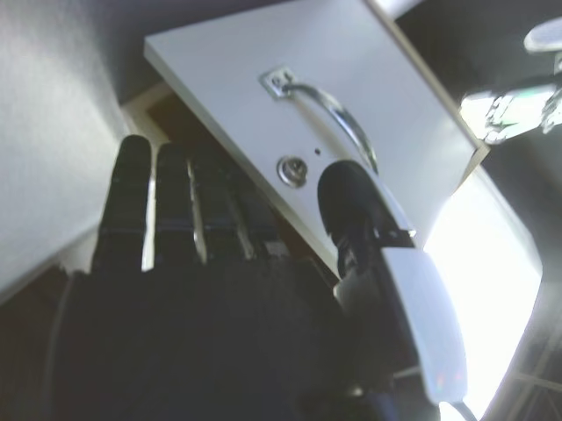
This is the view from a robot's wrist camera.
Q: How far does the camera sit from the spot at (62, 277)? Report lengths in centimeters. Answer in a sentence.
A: Looking through the camera, the spot at (62, 277) is about 39.2 cm away.
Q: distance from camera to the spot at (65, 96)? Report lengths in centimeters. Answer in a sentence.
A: The camera sees the spot at (65, 96) at a depth of 17.5 cm.
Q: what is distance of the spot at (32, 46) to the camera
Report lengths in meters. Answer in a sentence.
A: The spot at (32, 46) is at a depth of 0.135 m.
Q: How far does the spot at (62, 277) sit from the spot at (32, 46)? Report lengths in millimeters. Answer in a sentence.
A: Measured point to point, the spot at (32, 46) and the spot at (62, 277) are 361 mm apart.
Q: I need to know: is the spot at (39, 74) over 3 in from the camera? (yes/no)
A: Yes.
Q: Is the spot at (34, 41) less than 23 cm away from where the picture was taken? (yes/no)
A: Yes.
